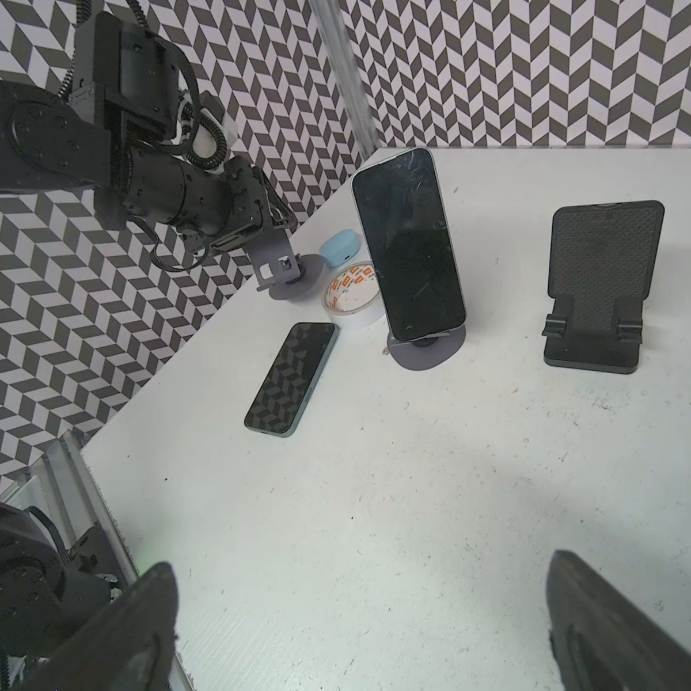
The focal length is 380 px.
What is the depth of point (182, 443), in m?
0.47
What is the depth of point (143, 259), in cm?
58.2
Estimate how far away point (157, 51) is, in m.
0.29
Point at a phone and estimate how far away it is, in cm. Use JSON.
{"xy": [277, 409], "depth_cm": 42.8}
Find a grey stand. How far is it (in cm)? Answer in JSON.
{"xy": [422, 353], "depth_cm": 40.5}
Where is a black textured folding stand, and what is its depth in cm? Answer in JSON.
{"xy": [603, 236], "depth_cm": 27.9}
